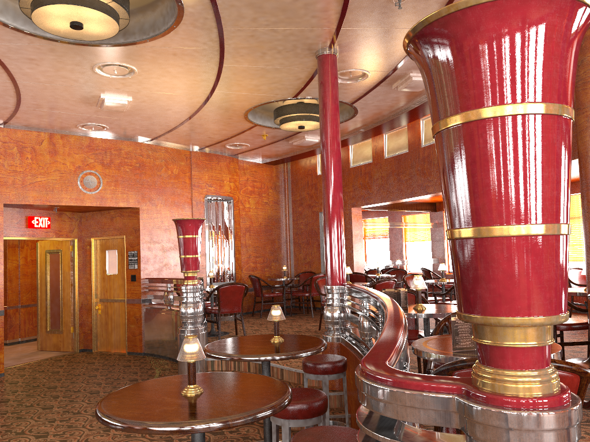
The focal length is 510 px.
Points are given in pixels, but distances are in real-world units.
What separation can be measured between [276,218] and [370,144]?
280cm

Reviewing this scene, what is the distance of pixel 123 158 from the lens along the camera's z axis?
331 inches

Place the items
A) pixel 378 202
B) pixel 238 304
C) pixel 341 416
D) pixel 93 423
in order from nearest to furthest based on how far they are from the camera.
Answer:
pixel 341 416 < pixel 93 423 < pixel 238 304 < pixel 378 202

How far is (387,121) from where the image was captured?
782 cm

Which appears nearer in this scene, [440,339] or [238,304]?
[440,339]

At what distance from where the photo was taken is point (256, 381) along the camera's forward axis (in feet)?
8.01

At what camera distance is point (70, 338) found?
8.96m

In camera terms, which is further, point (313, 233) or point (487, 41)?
point (313, 233)

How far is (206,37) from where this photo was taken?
4.74 meters

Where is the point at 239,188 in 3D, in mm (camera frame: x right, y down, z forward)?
(-1130, -806, 10385)

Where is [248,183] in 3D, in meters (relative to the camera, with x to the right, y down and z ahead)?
(-0.97, -0.93, 10.59)

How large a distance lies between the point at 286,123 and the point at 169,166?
2794mm

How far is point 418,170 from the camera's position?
27.5ft

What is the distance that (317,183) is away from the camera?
35.5ft

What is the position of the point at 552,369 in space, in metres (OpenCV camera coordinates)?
(0.51, 0.28, 1.02)

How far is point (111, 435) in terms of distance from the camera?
15.1ft

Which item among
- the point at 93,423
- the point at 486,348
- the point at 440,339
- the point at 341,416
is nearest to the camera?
the point at 486,348

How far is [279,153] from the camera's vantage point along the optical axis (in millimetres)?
10255

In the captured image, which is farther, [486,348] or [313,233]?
[313,233]

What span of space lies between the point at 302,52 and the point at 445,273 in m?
7.67

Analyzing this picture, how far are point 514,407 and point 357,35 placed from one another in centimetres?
441

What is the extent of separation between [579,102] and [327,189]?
230 cm

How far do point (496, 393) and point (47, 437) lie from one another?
15.4 ft
